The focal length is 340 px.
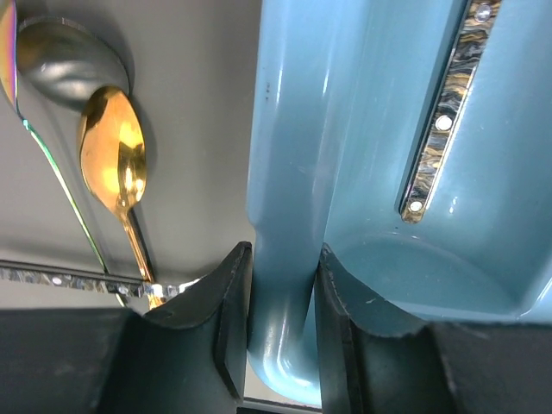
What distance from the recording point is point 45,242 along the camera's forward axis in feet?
0.783

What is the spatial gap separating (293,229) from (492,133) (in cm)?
12.8

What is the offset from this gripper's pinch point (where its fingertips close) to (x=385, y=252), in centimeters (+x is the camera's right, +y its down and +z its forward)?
(5.6, 0.5, 3.5)

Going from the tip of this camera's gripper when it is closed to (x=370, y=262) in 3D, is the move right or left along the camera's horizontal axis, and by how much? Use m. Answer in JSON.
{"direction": "right", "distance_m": 0.047}

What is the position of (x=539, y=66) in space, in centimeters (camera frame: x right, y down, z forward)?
(11.6, -6.3, 14.9)

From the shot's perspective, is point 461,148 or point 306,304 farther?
point 461,148

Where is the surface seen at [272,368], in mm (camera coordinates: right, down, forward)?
(-3, 59, 123)

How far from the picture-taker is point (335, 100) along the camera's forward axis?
8.5 cm

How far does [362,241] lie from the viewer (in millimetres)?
188

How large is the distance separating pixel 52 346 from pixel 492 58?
0.611 feet

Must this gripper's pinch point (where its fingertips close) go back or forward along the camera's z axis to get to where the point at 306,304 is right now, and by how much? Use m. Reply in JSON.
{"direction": "back", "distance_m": 0.029}

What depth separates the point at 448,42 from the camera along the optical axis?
152 millimetres

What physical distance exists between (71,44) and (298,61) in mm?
123

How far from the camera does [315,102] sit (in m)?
0.084

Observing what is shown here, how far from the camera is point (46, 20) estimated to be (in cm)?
14.4

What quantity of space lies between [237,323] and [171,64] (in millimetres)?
140

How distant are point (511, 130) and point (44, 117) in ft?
0.823

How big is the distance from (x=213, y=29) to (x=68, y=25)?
0.206 ft

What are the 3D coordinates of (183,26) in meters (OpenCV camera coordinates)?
(-0.047, -0.088, 0.162)

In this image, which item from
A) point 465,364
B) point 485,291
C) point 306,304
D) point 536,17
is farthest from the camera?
point 485,291

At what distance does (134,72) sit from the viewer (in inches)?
6.87

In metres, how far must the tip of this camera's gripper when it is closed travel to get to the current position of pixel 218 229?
0.083

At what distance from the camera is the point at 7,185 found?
0.217 metres

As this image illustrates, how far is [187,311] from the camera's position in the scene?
0.075 meters

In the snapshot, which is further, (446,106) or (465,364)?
(446,106)

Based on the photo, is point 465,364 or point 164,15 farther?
point 164,15

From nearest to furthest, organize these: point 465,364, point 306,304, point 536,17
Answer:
point 465,364 → point 306,304 → point 536,17
